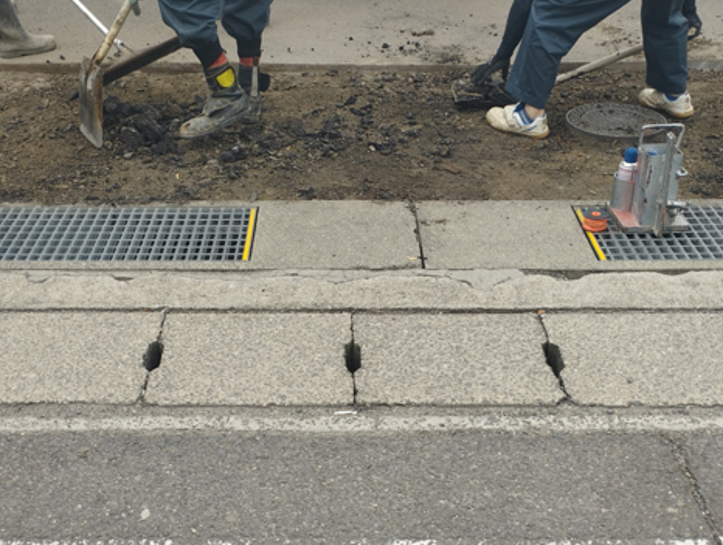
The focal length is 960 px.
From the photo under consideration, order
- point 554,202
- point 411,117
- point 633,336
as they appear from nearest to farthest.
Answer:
point 633,336 < point 554,202 < point 411,117

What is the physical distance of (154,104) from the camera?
6.06 metres

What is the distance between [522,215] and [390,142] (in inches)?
46.5

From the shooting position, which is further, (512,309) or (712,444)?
(512,309)

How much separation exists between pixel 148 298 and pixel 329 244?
93cm

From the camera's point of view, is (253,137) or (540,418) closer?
(540,418)

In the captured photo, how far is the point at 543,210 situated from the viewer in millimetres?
4932

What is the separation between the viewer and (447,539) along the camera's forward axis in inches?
115

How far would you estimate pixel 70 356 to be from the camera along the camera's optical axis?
3.76 metres

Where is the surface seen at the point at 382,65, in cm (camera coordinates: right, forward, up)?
(14, 692, 144)

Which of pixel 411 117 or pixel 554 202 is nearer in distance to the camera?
pixel 554 202

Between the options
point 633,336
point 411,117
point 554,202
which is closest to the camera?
point 633,336

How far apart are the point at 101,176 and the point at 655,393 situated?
10.6 feet

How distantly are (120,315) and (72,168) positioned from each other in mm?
1716

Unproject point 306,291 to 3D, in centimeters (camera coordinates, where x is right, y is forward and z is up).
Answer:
(-24, 420, -8)

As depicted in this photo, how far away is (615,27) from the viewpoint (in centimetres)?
785

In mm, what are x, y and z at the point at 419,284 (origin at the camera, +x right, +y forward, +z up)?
(255, 4253, -57)

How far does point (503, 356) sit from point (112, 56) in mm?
4273

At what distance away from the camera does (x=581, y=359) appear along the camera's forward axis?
3797 mm

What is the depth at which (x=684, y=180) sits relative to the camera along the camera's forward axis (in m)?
5.33

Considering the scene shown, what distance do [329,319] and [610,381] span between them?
116 cm

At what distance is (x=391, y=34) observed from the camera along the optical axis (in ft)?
25.2

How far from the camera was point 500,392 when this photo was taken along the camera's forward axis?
3.60 meters
